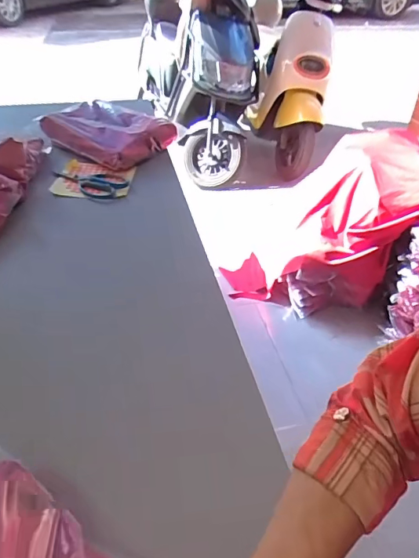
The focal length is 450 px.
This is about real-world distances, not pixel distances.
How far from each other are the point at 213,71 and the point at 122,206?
1903mm

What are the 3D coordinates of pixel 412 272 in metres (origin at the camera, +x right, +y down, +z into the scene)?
(0.699, -0.023, 1.535)

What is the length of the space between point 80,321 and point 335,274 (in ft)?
3.60

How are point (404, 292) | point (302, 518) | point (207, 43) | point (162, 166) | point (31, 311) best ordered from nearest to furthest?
1. point (302, 518)
2. point (31, 311)
3. point (162, 166)
4. point (404, 292)
5. point (207, 43)

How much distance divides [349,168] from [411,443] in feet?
4.84

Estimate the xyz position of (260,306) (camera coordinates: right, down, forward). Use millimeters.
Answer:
(199, 110, 1753)

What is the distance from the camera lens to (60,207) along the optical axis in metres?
0.86

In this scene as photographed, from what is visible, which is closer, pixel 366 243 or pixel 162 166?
pixel 162 166

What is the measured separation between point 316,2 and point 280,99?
1.732 ft

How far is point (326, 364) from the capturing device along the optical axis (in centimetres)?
178.0

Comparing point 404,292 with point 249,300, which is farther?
point 249,300

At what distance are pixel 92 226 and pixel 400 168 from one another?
3.932 ft

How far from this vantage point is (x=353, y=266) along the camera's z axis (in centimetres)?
160.6

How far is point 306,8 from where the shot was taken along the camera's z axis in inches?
96.78

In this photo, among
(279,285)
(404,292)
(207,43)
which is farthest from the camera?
(207,43)

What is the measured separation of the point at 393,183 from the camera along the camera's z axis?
5.090 feet

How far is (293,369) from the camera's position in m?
1.80

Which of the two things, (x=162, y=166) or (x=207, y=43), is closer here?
(x=162, y=166)

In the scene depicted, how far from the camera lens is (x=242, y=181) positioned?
8.648 ft

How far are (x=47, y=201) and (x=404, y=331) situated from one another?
1.25m

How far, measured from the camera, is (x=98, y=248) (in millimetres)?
806

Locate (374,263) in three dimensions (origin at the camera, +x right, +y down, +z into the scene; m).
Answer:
(0.597, -0.055, 1.610)

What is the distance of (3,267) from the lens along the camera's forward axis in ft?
2.30
